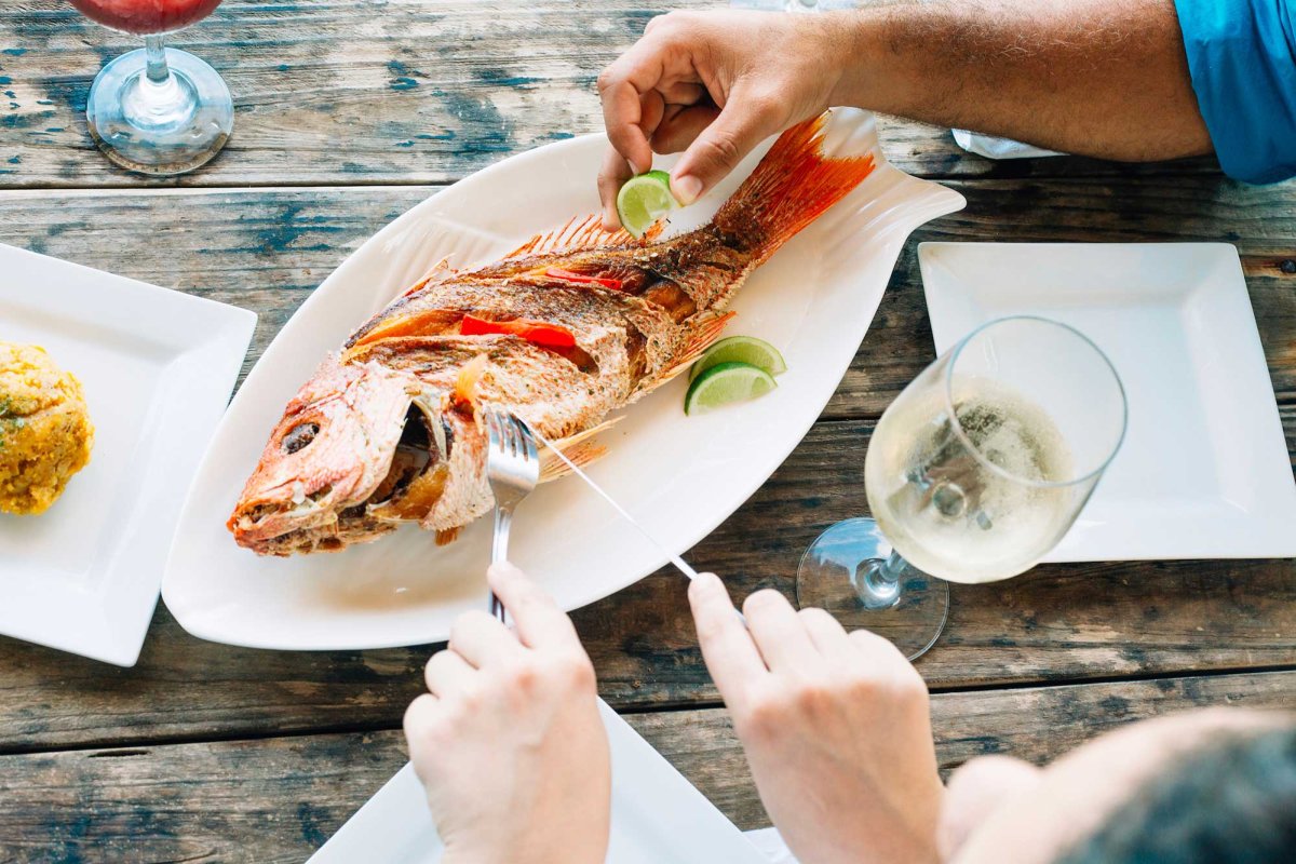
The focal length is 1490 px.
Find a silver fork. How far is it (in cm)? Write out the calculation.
Pixel: (507, 478)
Edges: (501, 621), (510, 414)
Apparent size = √((510 − 501)² + (621 − 414)²) = 207 px
Physical size ≈ 9.6 cm
Distance from the camera = focal length × physical size ÷ apparent size = 1490 × 9.6 ÷ 207 = 69.1 cm
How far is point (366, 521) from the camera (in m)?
0.690
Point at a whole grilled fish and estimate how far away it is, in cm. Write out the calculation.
Pixel: (513, 359)
Edges: (228, 525), (871, 157)
Apparent size = √((871 − 228)² + (525 − 157)²) = 741 px
Physical size ≈ 36.4 cm
Distance from the camera = focal length × physical size ÷ apparent size = 1490 × 36.4 ÷ 741 = 73.2 cm
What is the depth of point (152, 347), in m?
0.758
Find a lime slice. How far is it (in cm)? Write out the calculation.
Pixel: (740, 355)
Edges: (698, 358), (782, 355)
Apparent size = √((782 − 698)² + (358 − 355)²) = 84 px
Physical size ≈ 4.4 cm
Distance from the camera = focal length × physical size ÷ apparent size = 1490 × 4.4 ÷ 84 = 78.0 cm
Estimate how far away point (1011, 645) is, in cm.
76.6
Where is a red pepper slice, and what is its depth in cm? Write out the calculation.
Pixel: (520, 331)
Edges: (460, 323), (575, 338)
Apparent size = √((575 − 460)² + (338 − 323)²) = 116 px
Physical size ≈ 5.7 cm
Distance from the camera = focal length × physical size ÷ apparent size = 1490 × 5.7 ÷ 116 = 73.2 cm
